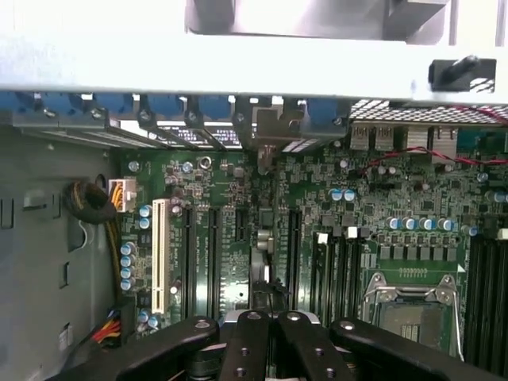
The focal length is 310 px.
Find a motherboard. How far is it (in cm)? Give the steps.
Location: (363, 233)
Edge pixels: (122, 260), (498, 245)
Span in pixels = √((498 − 122)² + (260 − 245)²) = 376 px
Real span ≈ 28.6 cm
Depth = focal length × real span ÷ span in pixels = 310 × 28.6 ÷ 376 = 23.6 cm
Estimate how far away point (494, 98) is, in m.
0.091
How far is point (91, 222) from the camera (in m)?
0.188
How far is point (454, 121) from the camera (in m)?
0.197
